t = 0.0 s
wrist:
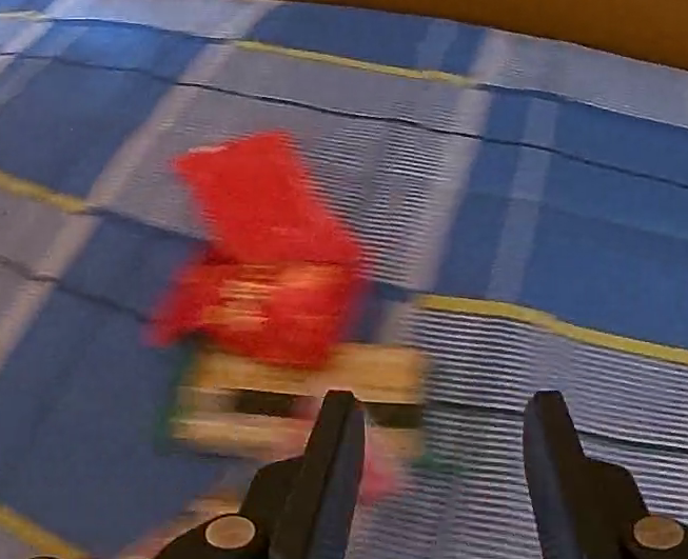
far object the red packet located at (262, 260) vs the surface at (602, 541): the red packet located at (262, 260)
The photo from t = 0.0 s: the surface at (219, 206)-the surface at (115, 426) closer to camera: the surface at (115, 426)
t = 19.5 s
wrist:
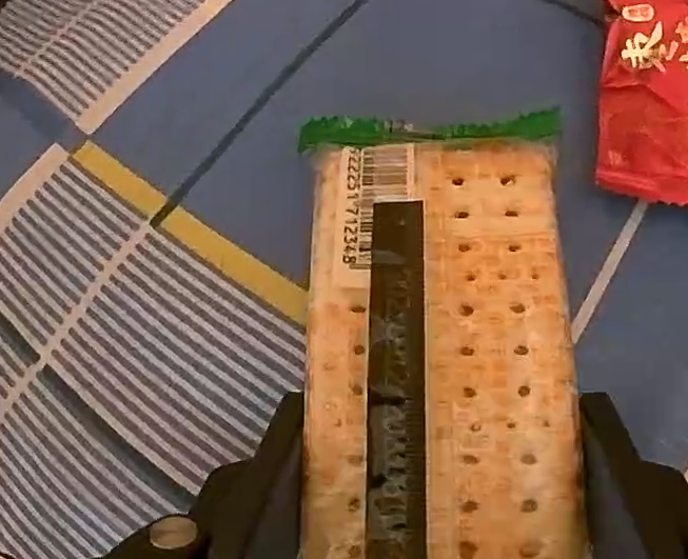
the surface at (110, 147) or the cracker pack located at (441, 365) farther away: the surface at (110, 147)
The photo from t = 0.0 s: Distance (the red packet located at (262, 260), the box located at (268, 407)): 7 cm
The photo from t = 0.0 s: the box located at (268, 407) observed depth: 24 cm
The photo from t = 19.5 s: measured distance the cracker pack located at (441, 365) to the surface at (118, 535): 8 cm
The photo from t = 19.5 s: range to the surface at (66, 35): 18 cm
